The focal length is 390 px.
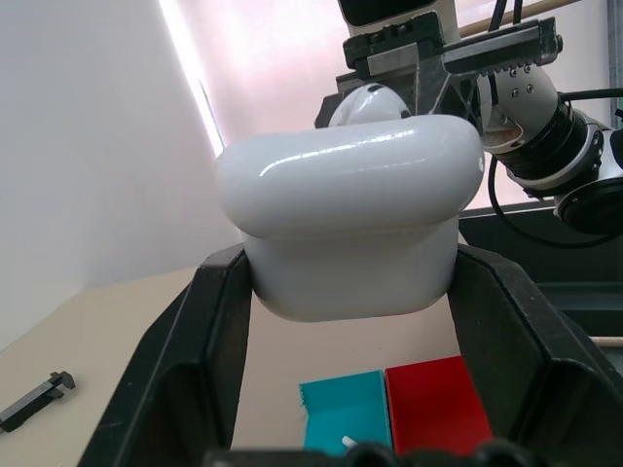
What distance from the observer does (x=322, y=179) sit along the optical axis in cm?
6.8

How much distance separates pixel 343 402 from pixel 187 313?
0.884 feet

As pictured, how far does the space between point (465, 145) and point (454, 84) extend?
0.067m

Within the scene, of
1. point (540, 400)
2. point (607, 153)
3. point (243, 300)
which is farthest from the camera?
point (607, 153)

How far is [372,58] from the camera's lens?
148mm

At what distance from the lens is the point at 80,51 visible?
86.4cm

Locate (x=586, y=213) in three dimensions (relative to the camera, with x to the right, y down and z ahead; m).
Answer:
(0.207, -0.018, 0.286)

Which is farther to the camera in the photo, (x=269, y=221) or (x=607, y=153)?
(x=607, y=153)

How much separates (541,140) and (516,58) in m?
0.163

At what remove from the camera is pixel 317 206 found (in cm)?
6.9

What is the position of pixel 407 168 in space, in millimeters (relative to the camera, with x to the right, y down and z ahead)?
(17, -12, 67)

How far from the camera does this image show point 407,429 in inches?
10.82

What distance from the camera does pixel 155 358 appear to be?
6.2 cm

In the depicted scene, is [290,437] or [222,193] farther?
[290,437]

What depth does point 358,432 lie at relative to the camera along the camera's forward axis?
0.934 ft

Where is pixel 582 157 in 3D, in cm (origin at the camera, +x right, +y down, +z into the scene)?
(18.9, -5.6, 26.5)

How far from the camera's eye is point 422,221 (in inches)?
2.80

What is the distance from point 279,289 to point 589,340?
0.201ft

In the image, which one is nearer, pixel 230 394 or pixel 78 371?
pixel 230 394

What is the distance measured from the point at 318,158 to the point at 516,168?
26.5 centimetres

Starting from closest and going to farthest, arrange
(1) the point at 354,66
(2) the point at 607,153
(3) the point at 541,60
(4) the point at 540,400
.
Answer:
(4) the point at 540,400, (3) the point at 541,60, (1) the point at 354,66, (2) the point at 607,153

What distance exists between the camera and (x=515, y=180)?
303 millimetres

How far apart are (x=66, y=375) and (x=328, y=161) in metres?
0.512
